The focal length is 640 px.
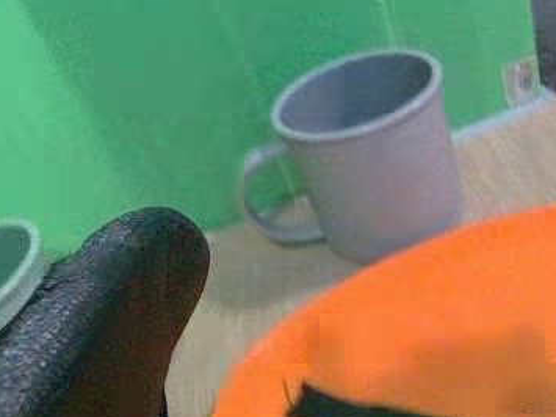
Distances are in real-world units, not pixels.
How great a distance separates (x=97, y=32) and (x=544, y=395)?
0.886 feet

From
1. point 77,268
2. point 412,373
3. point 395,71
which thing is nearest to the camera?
point 77,268

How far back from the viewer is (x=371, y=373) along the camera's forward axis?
266 millimetres

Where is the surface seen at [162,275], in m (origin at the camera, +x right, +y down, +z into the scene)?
(-0.015, 0.009, 0.088)

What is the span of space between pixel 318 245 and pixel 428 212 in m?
0.070

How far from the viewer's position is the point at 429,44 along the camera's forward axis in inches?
14.52

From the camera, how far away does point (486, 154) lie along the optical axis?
0.371 metres

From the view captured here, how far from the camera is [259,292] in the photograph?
342mm

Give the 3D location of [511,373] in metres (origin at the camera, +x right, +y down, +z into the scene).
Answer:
(0.090, 0.064, 0.241)

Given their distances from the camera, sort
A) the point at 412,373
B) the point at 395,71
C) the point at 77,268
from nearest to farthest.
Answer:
the point at 77,268 → the point at 412,373 → the point at 395,71

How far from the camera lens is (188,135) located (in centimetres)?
37.0

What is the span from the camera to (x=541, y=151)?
354 millimetres

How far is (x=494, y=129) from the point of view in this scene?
38.9 cm

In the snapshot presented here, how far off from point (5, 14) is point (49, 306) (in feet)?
0.971

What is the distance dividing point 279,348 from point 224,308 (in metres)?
0.066

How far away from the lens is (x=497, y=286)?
0.902ft

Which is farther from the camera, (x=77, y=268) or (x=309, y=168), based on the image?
(x=309, y=168)

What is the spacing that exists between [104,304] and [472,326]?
0.220 metres

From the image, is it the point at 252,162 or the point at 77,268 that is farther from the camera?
the point at 252,162

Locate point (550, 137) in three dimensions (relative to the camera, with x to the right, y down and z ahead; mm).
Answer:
(161, -42, 362)

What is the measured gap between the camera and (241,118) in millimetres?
371

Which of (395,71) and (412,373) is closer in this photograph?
(412,373)
